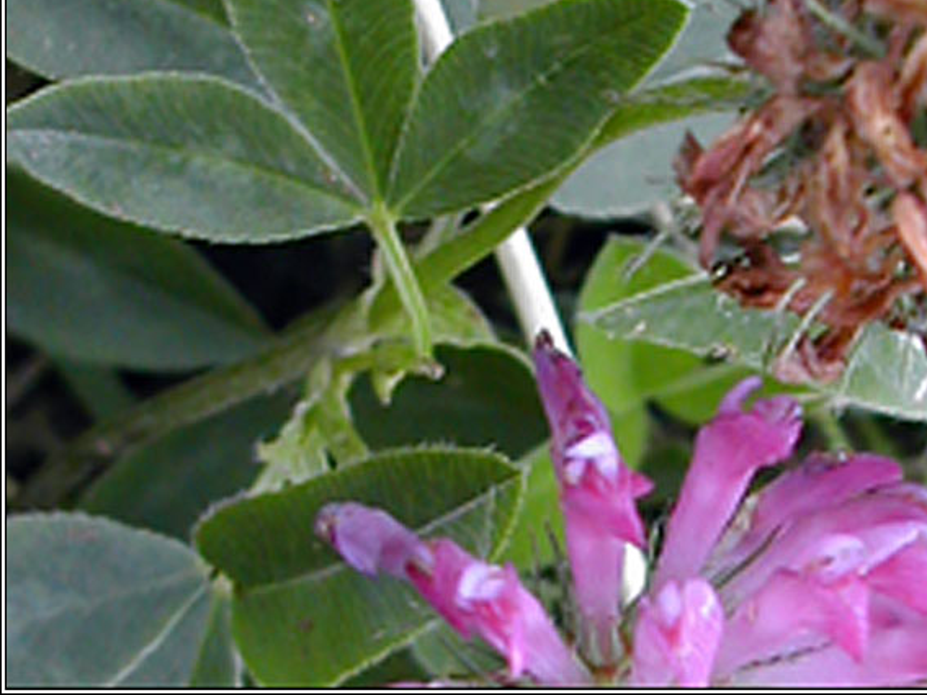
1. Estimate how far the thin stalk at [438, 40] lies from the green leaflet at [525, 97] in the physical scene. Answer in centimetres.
1.2 cm.
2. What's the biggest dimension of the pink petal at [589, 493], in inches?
0.6 in.
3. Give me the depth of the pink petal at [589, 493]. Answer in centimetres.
12.9 cm.
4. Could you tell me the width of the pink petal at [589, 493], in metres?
0.004 m.
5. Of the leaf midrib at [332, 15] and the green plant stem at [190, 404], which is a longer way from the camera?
The green plant stem.
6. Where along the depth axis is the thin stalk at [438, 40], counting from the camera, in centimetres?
14.7 cm.
